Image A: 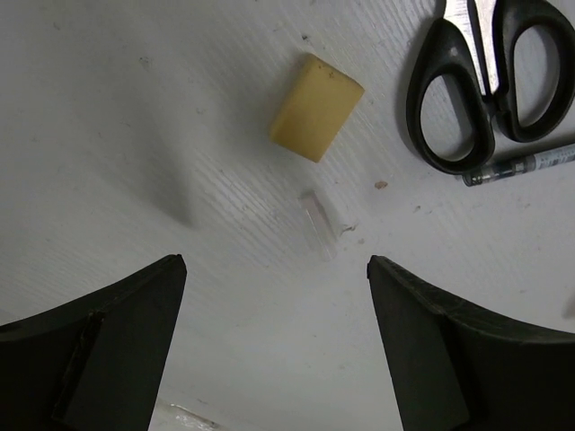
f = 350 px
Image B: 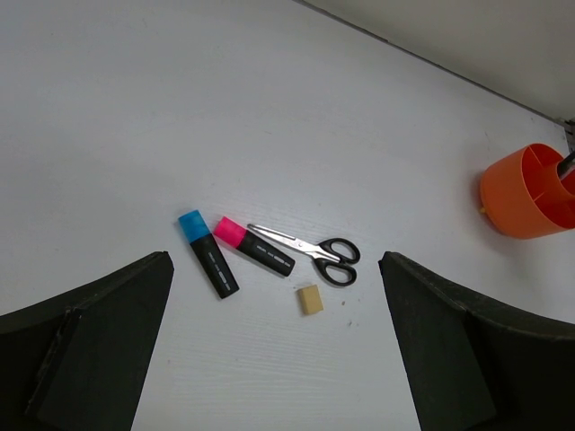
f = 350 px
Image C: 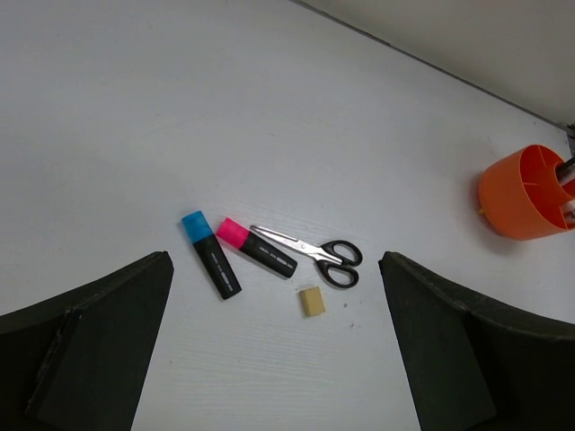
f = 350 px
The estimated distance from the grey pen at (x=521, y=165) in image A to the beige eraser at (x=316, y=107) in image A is 9.6 centimetres.
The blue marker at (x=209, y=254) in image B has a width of 2.4 centimetres.
